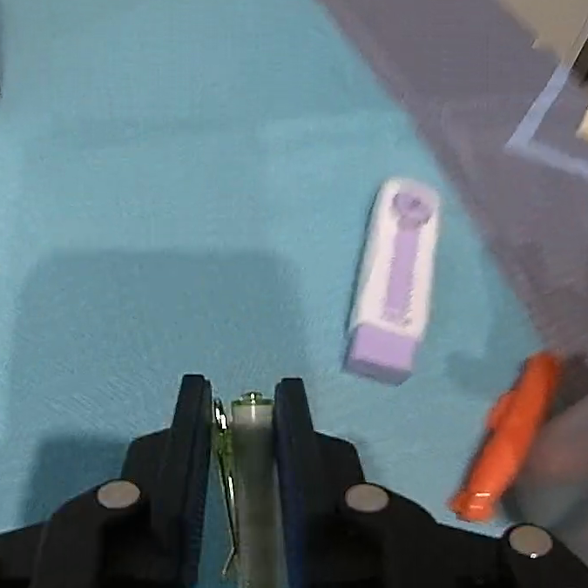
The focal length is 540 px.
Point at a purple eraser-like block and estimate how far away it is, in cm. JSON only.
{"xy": [395, 284], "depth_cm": 17.0}
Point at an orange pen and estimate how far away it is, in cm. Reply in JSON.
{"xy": [509, 441], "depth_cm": 14.8}
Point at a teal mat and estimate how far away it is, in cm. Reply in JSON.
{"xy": [117, 179], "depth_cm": 19.9}
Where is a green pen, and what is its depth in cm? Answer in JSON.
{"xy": [258, 563], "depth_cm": 10.7}
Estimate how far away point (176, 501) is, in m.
0.080
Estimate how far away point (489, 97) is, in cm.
25.9
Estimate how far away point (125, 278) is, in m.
0.176
